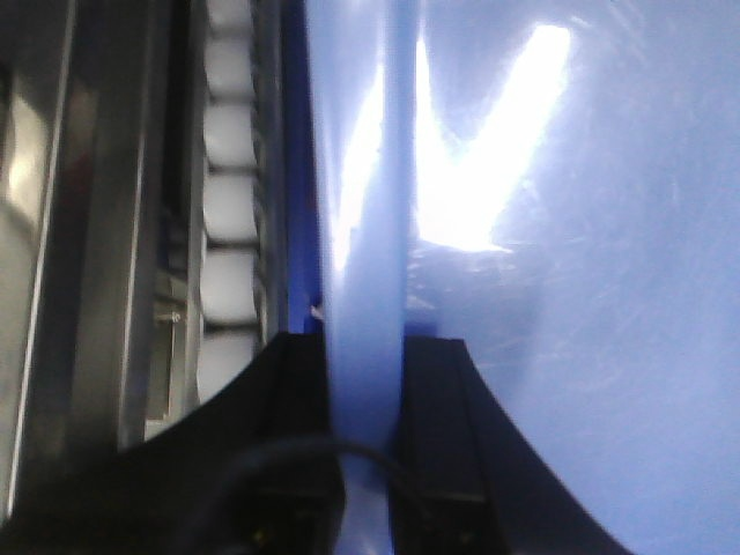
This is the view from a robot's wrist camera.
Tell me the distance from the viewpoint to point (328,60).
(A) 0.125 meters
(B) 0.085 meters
B
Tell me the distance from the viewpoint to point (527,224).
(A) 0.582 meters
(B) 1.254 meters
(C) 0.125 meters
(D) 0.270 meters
C
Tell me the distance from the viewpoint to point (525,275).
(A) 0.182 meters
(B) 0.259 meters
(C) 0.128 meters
C
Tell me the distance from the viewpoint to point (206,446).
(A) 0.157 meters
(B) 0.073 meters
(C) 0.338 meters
B
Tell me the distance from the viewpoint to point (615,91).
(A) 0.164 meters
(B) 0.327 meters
A
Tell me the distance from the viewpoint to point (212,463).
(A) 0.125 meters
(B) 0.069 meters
B
